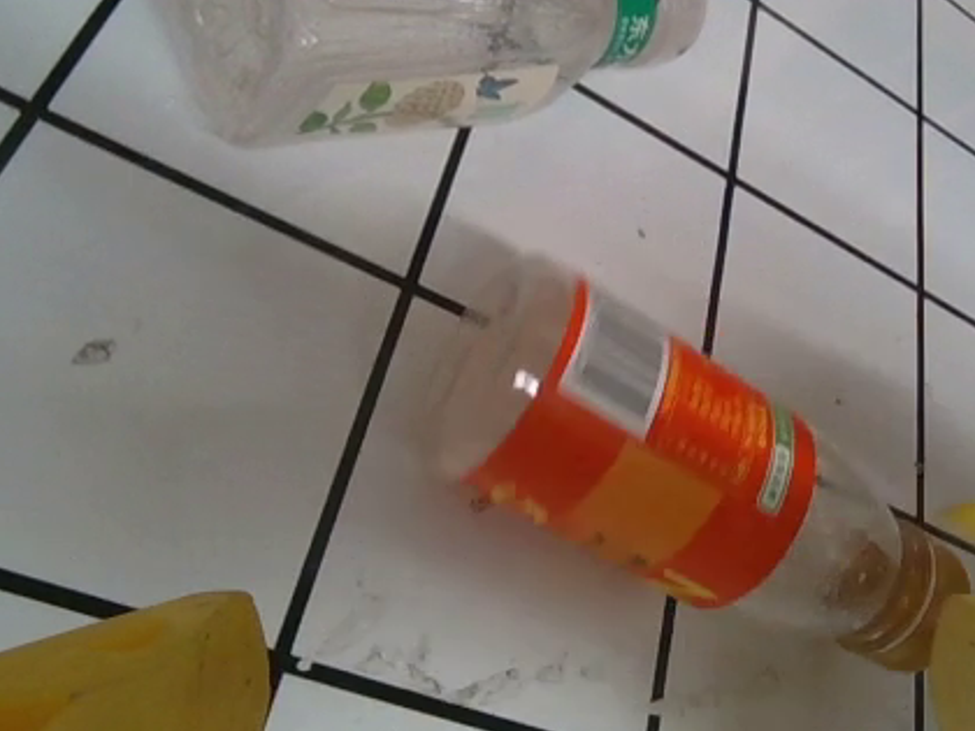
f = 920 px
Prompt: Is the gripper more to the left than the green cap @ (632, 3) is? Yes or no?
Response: Yes.

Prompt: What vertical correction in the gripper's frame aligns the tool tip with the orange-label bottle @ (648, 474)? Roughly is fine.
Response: Move 5 cm down.

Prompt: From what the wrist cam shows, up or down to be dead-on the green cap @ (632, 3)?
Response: Up, in the image.

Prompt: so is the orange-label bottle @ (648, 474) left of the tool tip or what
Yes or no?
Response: No.

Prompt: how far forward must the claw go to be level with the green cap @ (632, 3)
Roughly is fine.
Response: Close to 22 cm.

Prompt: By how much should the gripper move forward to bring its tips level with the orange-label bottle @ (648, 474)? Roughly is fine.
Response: 10 cm or so.

